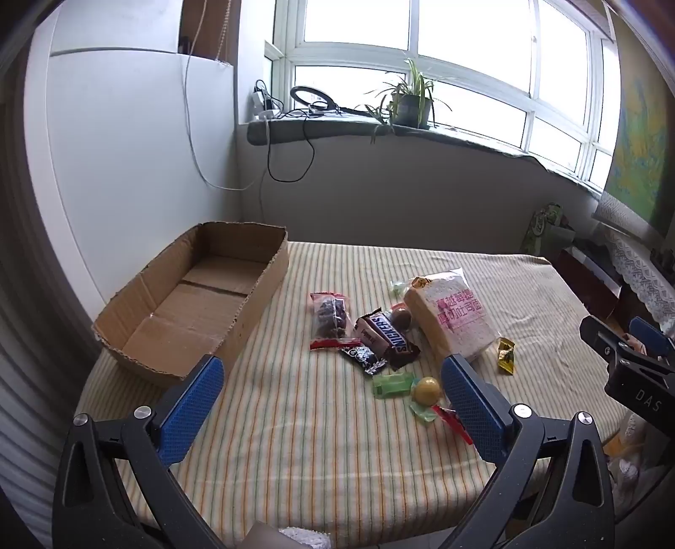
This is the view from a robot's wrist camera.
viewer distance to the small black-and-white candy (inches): 10
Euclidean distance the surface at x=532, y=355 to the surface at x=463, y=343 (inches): 5
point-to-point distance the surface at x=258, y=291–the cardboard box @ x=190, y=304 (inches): 5
